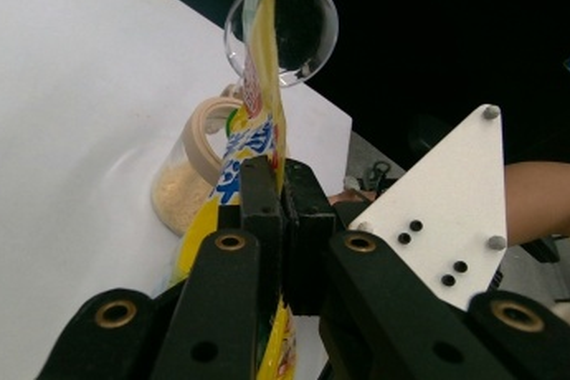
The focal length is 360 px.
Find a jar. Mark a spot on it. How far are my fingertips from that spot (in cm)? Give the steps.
Where the fingertips would meet: at (268, 202), depth: about 11.2 cm
Jar: at (185, 177), depth: about 26.0 cm
Ahead = object depth - fingertip depth = 26.0 - 11.2 = 14.8 cm
Right of the fingertips: about -4.6 cm
Down from the fingertips: about -0.9 cm
Total distance = sqrt(ahead^2 + right^2 + down^2) = sqrt(14.8^2 + (-4.6)^2 + (-0.9)^2) = 15.5 cm
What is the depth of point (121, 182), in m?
0.298
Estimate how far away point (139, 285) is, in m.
0.262
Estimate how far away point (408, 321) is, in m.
0.053
